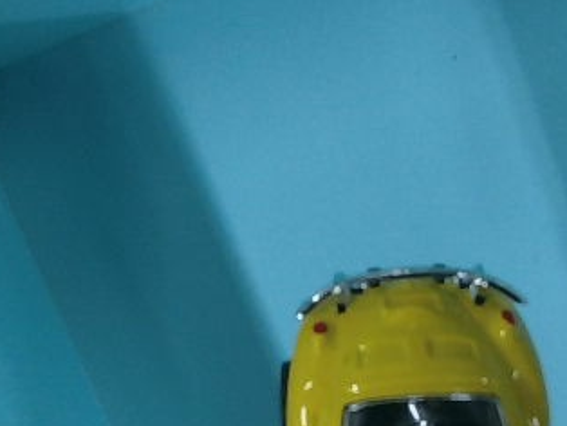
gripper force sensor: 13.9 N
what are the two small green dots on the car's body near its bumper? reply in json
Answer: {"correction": "the two small dots near the bumper are red, not green", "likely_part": "tail lights"}
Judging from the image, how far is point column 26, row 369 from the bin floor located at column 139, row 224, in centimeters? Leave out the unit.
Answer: 5.2
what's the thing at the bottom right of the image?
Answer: a yellow toy car
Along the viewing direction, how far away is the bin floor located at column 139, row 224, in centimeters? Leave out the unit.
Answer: 25.8
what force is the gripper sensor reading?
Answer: the gripper force sensor reads 13.9 N.
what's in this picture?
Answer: a shiny toy car, partly cut off by the frame, sits on a plain blue surface with darker shadowed areas around it.
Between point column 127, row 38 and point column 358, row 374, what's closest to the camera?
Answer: point column 358, row 374
